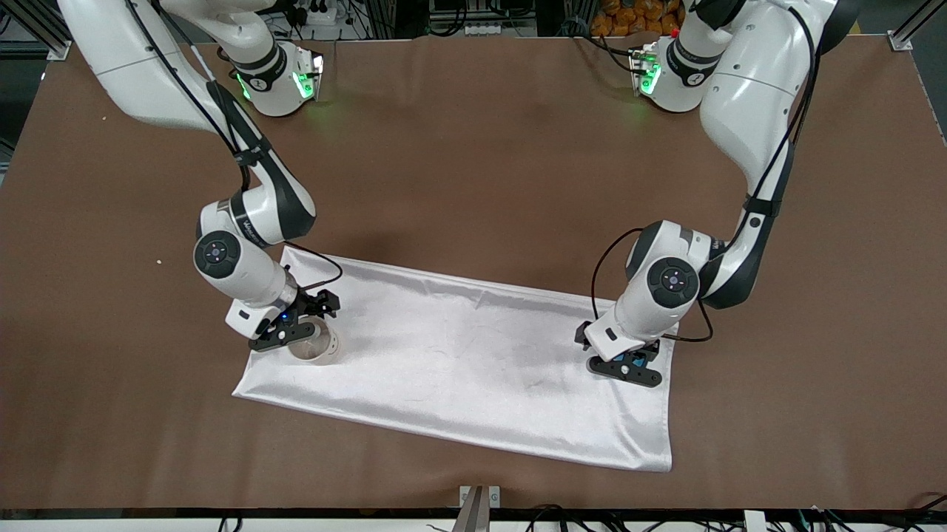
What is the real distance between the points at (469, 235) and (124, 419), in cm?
83.3
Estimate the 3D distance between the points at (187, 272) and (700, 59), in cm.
127.3
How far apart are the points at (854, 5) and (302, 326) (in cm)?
93.4
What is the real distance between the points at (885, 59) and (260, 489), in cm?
186.0
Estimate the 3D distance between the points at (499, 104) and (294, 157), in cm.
54.2
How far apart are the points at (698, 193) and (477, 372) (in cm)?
67.8
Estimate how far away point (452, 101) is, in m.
1.272
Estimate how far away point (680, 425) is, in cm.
99.4
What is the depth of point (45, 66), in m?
1.354
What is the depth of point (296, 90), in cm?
124.2
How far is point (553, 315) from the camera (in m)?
1.066
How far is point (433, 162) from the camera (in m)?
1.223
